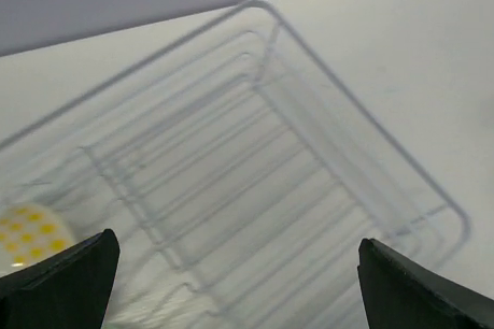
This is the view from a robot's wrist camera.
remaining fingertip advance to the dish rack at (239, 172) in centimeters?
24.3

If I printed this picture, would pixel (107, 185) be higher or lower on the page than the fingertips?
higher

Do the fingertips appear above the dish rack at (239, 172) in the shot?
no

